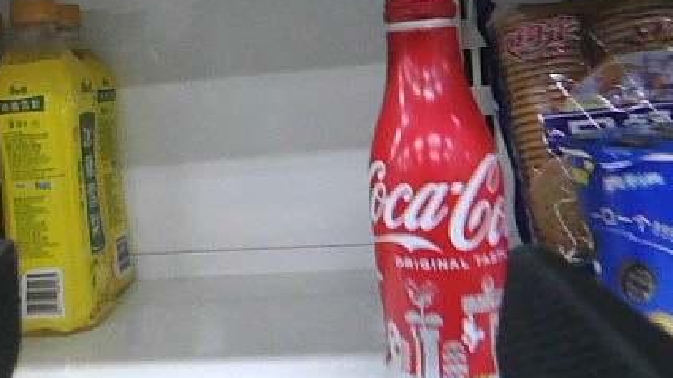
The coke: still ahead of the fingertips after they advance 6cm in the direction they face?
yes
How much further along its pointing direction must the tool tip go to reach the level of the yellow label seen at (40, 92)? (Unit: cm)
roughly 35.4cm
How far laterally do the gripper fingers have to travel to be aligned with the yellow label seen at (40, 92)? (Unit: cm)
left: 13.8cm
